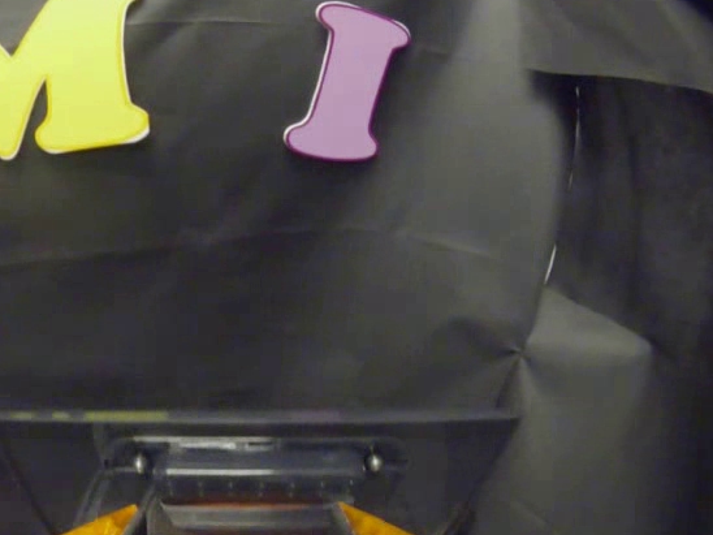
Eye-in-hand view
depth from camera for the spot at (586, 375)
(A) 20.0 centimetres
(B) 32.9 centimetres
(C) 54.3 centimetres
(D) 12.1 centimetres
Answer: (C)
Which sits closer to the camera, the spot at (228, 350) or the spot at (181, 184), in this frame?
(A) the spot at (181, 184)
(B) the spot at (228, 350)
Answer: (A)
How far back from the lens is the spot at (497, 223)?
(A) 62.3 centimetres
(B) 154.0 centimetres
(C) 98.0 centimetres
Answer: (A)
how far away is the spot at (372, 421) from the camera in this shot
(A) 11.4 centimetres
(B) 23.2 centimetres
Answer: (B)
